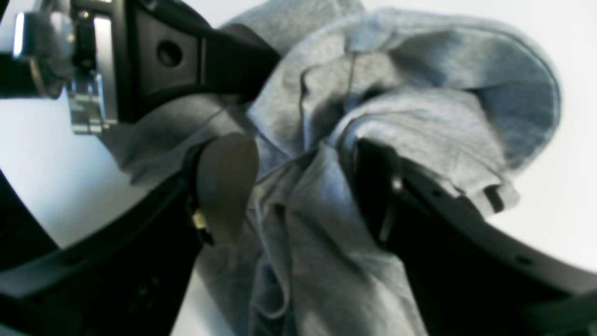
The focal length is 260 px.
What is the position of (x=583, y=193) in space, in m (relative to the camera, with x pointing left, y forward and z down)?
(-0.237, 0.209, 0.021)

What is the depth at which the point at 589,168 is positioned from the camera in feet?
0.682

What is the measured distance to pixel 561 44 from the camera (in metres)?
0.202

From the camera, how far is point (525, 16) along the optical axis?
0.201 metres

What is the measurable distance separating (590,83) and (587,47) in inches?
1.13

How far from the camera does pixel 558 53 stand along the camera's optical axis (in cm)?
20.2

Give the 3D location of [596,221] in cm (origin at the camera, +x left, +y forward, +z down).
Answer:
(-25.2, 21.1, 4.5)

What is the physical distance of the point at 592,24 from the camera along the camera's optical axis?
20.1 centimetres

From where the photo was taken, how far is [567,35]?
0.202m

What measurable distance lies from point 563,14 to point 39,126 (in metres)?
0.424

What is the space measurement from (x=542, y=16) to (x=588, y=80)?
65mm

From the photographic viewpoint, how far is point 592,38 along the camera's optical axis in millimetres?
202

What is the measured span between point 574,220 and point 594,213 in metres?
0.019

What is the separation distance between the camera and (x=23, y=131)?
0.635 ft

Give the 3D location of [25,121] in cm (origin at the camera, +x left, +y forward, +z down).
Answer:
(21.1, 19.3, -3.6)

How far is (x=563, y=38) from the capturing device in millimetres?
202
